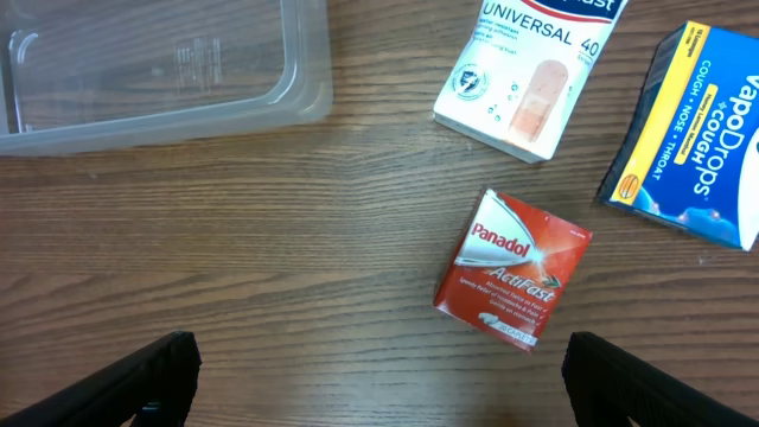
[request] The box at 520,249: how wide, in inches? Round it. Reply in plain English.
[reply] The span of the box at 520,249 from edge to edge is 3 inches.
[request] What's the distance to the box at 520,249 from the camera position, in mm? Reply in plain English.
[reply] From the viewpoint of this photo, the box at 520,249 is 243 millimeters away.
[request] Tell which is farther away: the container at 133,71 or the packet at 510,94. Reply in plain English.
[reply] Of the container at 133,71 and the packet at 510,94, the more remote from the camera is the container.
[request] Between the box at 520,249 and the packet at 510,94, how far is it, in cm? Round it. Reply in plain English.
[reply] The distance separating the packet at 510,94 and the box at 520,249 is roughly 10 centimeters.
